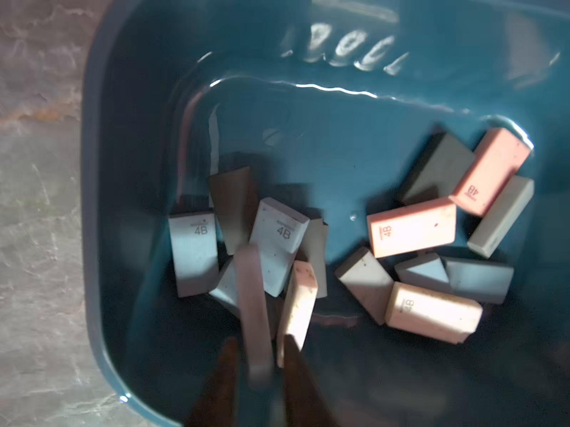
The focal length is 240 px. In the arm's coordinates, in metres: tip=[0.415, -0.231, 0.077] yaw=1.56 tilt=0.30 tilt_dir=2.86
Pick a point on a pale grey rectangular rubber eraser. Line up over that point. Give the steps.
Pale grey rectangular rubber eraser: at (515, 196)
Spot straight below the gripper: (259, 342)
Error right in the picture ≈ 0.151 m
Error up in the picture ≈ 0.050 m
Picture right, in the arm's axes = (cos(yaw), sin(yaw)) = (cos(1.56), sin(1.56)) = (0.011, 1.000)
Picture up, in the arm's axes = (-sin(yaw), cos(yaw)) = (-1.000, 0.011)
Move = error right × picture right + error up × picture up = 0.151 × (0.011, 1.000) + 0.050 × (-1.000, 0.011) = (-0.048, 0.152) m
Goal = tip + move = (0.415, -0.231) + (-0.048, 0.152) = (0.367, -0.079) m
Distance to move = √((-0.048)² + 0.152²) = 0.159 m
Lined up already (within 0.02 m)? 0.159 ≥ 0.02, so no
